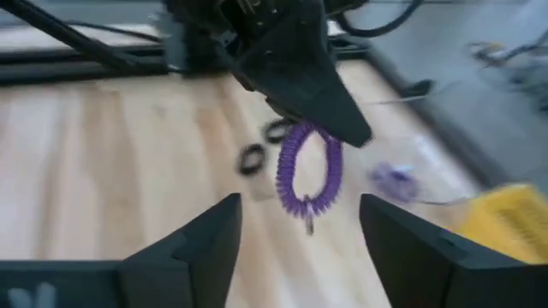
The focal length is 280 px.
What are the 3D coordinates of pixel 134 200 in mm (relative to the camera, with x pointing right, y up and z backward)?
(-169, -54, -331)

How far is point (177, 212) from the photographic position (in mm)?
330

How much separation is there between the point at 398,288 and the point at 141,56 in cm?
53.7

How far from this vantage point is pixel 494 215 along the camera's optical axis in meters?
0.394

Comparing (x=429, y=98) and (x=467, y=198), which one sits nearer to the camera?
(x=467, y=198)

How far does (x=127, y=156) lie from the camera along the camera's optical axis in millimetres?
369

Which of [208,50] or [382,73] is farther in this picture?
[382,73]

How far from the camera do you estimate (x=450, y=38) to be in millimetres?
2887

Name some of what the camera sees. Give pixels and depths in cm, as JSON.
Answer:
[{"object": "purple keychain", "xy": [309, 174], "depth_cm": 39.6}]

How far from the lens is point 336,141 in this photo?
147 millimetres

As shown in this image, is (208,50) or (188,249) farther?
(208,50)

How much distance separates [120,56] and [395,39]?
2.814 m

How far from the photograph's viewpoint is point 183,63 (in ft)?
1.571

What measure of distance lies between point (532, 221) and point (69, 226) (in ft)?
1.872

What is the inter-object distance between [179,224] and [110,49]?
312 mm

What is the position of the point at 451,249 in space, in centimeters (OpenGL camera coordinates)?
(4.1, -2.2, -6.4)

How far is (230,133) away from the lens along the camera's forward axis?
0.424 metres

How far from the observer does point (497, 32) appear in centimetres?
313.1
